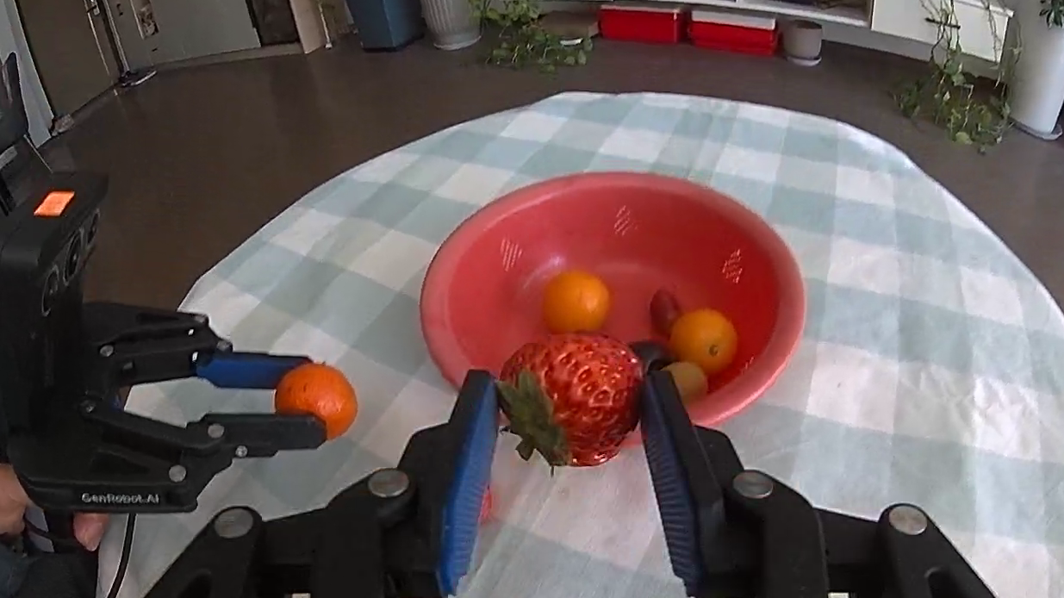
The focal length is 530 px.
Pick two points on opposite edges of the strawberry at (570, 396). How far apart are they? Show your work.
True span ≈ 3.1 cm
Edge pixels: (569, 334), (572, 464)
Span in the image = √((572 - 569)² + (464 - 334)²) = 130 px
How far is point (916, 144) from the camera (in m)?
1.34
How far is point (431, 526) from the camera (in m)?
0.07
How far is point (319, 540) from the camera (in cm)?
6.2
